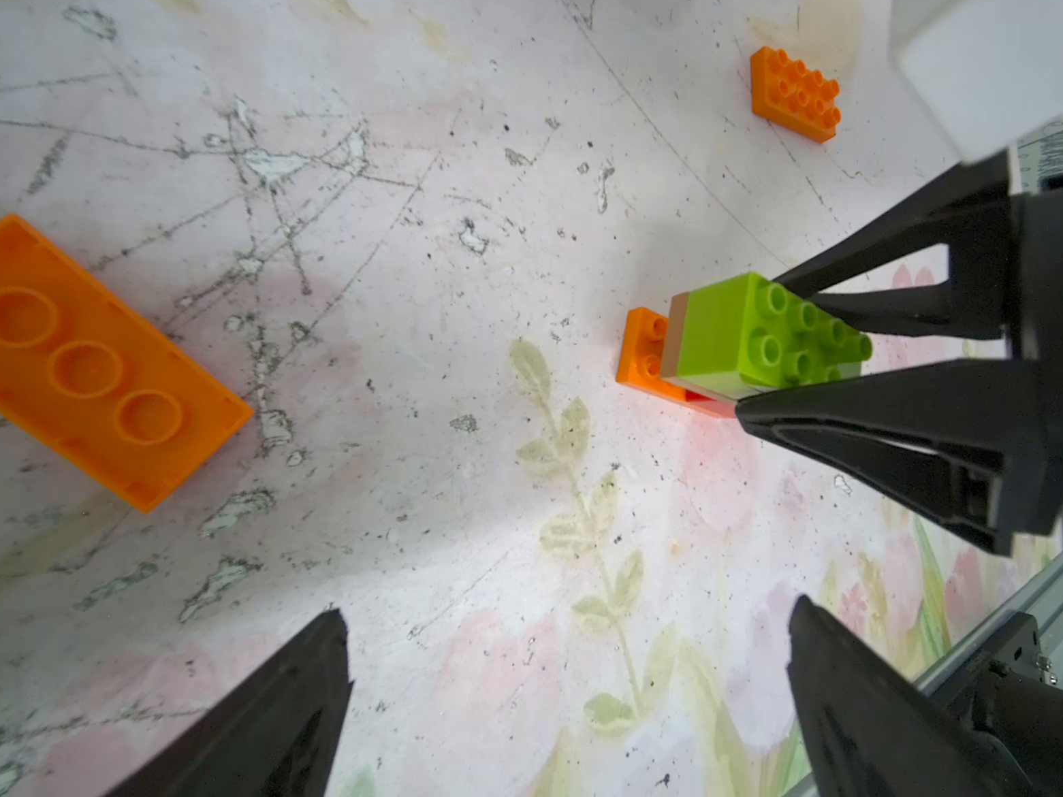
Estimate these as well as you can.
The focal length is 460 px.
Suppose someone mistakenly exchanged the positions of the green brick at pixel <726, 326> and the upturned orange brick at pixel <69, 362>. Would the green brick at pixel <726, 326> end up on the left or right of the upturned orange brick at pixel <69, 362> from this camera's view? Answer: left
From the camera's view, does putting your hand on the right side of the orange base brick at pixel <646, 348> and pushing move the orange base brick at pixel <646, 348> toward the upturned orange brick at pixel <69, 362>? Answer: yes
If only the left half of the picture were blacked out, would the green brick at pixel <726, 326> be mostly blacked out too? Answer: no
